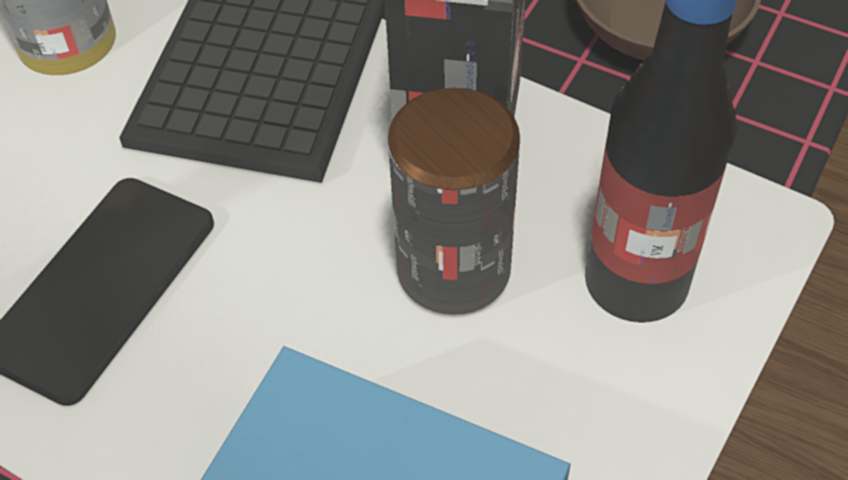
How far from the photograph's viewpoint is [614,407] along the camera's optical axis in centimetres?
63.3

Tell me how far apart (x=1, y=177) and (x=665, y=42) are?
0.427m

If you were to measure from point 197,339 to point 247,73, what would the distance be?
190 millimetres

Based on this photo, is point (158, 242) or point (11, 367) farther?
point (158, 242)

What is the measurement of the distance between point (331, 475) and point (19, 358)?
0.699 feet

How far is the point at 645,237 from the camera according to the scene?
599mm

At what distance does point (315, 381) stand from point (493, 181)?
129 mm

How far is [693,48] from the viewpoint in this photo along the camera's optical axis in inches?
20.07

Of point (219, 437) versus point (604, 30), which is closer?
point (219, 437)

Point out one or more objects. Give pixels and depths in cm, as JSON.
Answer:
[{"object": "can", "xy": [454, 198], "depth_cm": 57.7}]

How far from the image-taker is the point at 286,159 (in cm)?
71.9

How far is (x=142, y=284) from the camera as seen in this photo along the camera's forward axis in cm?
67.5

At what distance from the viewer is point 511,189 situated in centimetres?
59.9

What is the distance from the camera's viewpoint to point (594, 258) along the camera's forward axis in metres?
0.648

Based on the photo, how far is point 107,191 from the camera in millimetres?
725

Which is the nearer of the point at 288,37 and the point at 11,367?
the point at 11,367

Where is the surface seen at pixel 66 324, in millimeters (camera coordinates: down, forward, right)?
(47, 660, -199)

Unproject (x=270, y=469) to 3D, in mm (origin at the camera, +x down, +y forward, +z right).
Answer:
(105, 542, -70)
